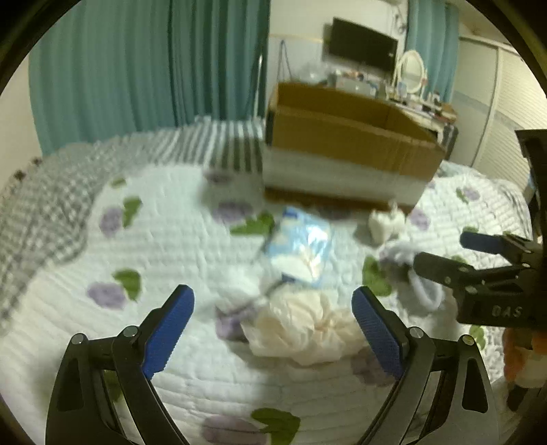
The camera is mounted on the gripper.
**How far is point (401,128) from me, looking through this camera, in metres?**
0.27 m

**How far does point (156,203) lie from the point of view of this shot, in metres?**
0.22 m

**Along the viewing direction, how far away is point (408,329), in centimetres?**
7 cm

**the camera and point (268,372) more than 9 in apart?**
no

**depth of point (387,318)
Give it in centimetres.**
8 cm

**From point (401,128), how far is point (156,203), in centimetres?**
37 cm

